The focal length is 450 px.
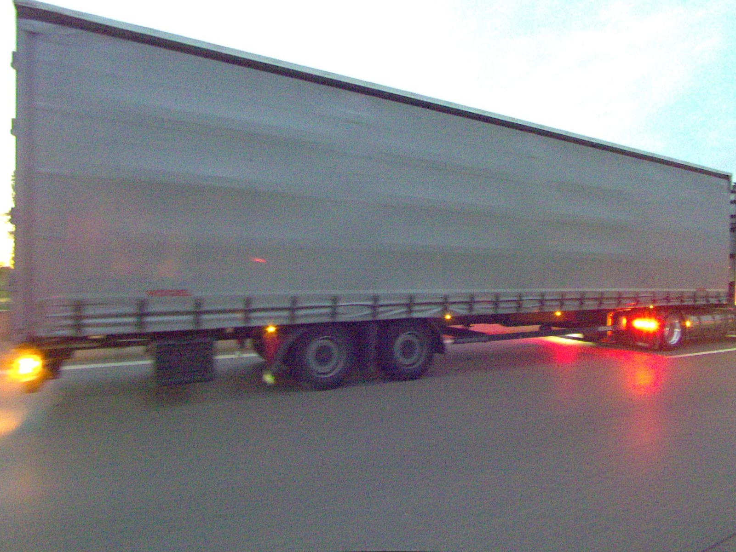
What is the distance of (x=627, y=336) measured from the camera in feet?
30.2

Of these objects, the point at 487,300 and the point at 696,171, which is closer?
the point at 487,300

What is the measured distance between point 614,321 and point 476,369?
3.44 meters

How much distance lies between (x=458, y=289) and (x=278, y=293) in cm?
275

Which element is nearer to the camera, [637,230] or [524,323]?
[524,323]

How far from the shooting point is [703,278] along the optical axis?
34.2 feet

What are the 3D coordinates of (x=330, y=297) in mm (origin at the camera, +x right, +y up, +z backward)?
(-478, -268, -5892)

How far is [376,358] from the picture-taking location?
8.55 meters

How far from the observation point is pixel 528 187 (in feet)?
24.5

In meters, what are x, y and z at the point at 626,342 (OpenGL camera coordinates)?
(5.44, -1.33, -9.21)

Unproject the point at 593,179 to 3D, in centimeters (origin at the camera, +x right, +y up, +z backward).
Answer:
(419, 172, -819)

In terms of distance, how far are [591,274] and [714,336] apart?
15.7 ft

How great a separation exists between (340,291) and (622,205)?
20.3 feet

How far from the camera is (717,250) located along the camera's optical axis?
10.4 m

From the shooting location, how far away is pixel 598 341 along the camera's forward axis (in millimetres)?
8872

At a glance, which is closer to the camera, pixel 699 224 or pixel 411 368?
pixel 411 368

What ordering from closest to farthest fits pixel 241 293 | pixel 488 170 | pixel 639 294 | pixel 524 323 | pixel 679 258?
pixel 241 293 → pixel 488 170 → pixel 524 323 → pixel 639 294 → pixel 679 258

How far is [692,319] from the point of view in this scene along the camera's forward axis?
1013 centimetres

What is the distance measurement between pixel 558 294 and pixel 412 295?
9.83 ft

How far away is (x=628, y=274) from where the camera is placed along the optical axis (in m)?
8.70

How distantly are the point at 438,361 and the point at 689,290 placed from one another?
6251 mm

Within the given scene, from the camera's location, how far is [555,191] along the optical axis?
783cm

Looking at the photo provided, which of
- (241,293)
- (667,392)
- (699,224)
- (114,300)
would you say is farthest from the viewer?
(699,224)
